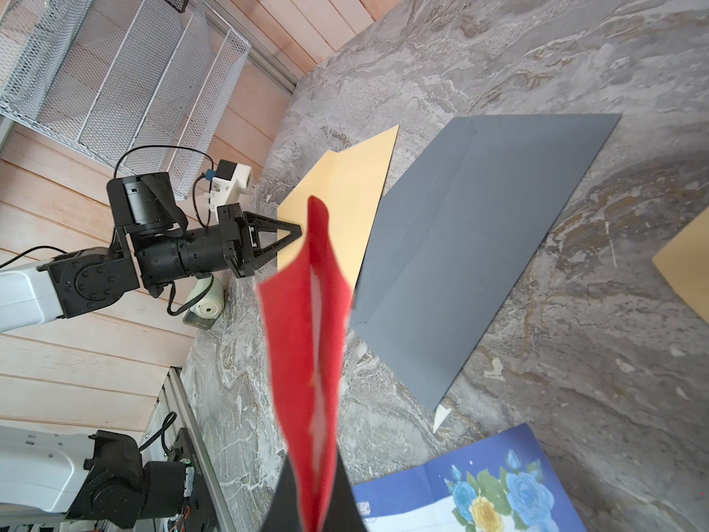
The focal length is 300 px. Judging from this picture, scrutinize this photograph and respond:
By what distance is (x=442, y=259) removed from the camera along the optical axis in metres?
0.263

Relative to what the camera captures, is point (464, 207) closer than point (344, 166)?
Yes

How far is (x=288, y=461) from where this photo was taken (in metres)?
0.073

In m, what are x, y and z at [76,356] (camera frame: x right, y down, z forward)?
(-0.563, 0.171, 0.532)

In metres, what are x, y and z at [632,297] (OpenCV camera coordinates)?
(0.144, 0.015, 0.178)

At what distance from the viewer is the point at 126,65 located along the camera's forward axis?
18.32 inches

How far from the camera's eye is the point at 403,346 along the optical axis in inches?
10.22

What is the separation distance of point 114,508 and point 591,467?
0.448 metres

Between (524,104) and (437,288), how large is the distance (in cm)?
15.6

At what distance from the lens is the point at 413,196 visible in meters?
0.311

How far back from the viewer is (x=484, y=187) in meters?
0.259

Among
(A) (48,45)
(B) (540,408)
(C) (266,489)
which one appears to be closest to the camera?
(B) (540,408)

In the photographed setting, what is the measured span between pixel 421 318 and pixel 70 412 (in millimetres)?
740

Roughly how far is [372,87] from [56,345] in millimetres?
726

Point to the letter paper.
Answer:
(306, 323)

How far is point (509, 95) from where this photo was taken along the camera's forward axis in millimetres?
274

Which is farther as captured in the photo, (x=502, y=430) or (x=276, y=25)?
(x=276, y=25)

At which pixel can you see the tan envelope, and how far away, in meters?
(344, 193), 0.398 meters

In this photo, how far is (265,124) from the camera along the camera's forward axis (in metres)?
0.731
